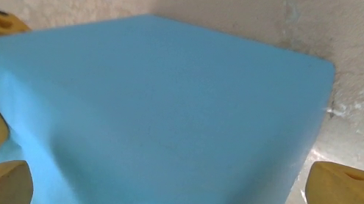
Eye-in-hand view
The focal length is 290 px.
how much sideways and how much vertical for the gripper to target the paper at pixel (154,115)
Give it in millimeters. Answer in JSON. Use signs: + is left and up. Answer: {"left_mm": 5, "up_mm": 11}
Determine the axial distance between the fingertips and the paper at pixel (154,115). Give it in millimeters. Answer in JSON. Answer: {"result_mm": 17}
